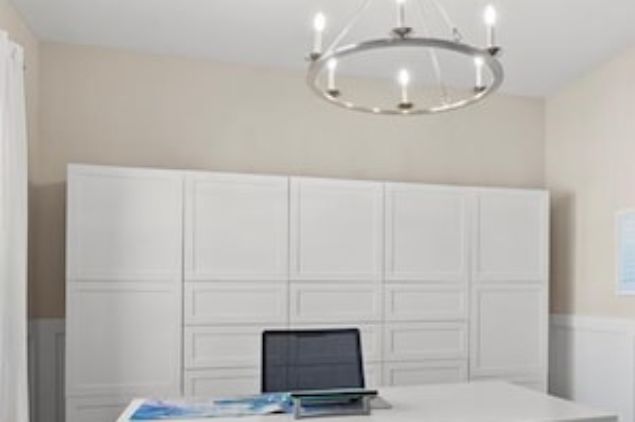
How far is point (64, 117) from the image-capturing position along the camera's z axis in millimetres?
4008

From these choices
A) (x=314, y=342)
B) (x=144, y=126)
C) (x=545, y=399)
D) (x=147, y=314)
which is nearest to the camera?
(x=545, y=399)

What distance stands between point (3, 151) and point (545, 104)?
3.64m

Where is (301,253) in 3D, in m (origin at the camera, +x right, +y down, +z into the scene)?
(-0.08, 0.28, 3.67)

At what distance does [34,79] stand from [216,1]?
1.34 metres

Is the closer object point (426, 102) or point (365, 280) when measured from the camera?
point (365, 280)

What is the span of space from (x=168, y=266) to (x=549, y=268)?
2.60m

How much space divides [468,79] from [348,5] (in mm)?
1458

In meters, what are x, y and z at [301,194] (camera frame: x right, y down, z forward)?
(-0.08, -0.08, 3.71)

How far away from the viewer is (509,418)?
194 cm

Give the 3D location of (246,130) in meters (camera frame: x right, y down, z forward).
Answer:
(-0.45, -0.51, 4.17)

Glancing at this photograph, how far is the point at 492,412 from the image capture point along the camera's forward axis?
2.05 m

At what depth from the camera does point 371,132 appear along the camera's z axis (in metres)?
4.29

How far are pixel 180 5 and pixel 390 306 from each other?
206 centimetres

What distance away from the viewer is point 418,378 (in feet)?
12.1

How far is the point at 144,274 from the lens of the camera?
11.4 feet

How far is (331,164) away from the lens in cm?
422

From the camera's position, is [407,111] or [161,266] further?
[161,266]

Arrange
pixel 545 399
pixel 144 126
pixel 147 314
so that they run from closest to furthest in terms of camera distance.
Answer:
pixel 545 399, pixel 147 314, pixel 144 126

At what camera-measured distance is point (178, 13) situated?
11.5 feet

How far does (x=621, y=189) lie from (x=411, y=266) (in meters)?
1.41

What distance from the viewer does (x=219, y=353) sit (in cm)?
351

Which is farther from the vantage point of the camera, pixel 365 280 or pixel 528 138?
pixel 528 138
